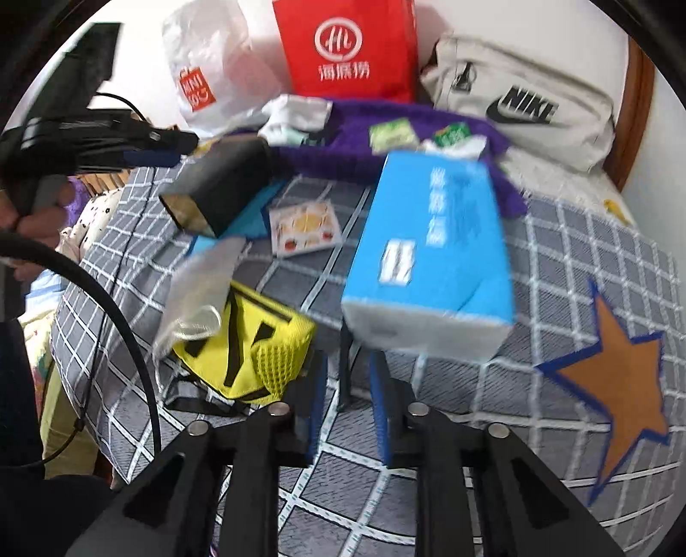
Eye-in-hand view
**What's the depth to the blue box at (429, 249)? Answer in inches.**
5.2

**What's the depth to the spot at pixel (242, 152)? Answer in inches.**
9.5

**What's the depth to the translucent pouch at (202, 279)? Answer in inches.**
7.5

